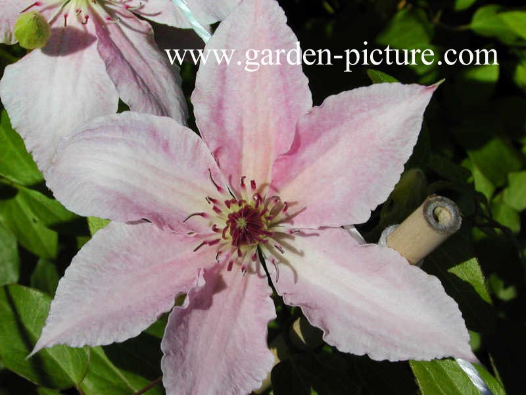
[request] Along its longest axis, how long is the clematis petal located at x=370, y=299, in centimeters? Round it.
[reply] 6 centimeters
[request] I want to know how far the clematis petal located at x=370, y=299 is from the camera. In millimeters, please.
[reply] 258 millimeters
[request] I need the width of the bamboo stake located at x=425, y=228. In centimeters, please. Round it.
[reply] 1 centimeter
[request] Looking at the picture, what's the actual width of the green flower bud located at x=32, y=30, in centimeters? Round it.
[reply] 1 centimeter
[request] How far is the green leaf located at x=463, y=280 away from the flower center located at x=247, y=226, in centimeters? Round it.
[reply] 7 centimeters
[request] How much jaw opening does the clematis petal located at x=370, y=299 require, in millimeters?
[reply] 30 millimeters
